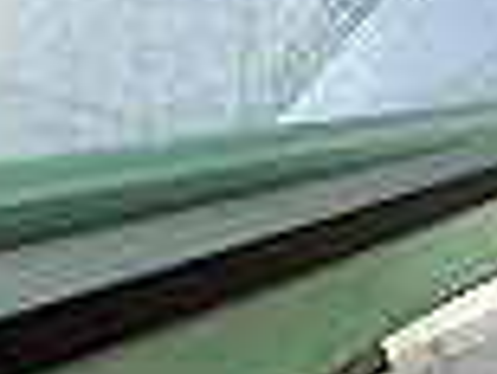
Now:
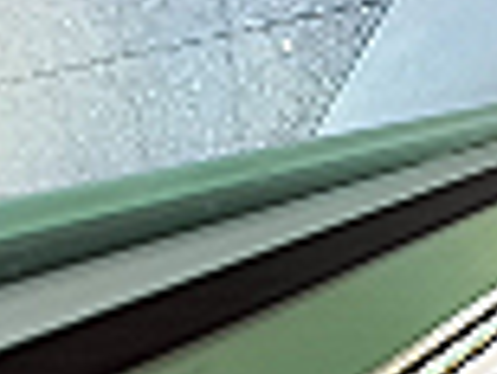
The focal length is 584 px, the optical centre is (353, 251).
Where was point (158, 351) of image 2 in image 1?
moved
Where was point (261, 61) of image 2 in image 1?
out of view
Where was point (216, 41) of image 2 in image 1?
out of view
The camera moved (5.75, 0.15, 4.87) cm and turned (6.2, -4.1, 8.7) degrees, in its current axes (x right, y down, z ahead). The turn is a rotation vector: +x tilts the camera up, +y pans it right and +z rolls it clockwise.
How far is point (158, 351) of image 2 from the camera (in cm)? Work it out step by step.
Same point in image 1: it moved, so can't triangulate
Depth ≈ 13.8 cm
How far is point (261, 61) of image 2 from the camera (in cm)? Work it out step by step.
Same point in image 1: out of view, so can't triangulate
Depth ≈ 117.6 cm
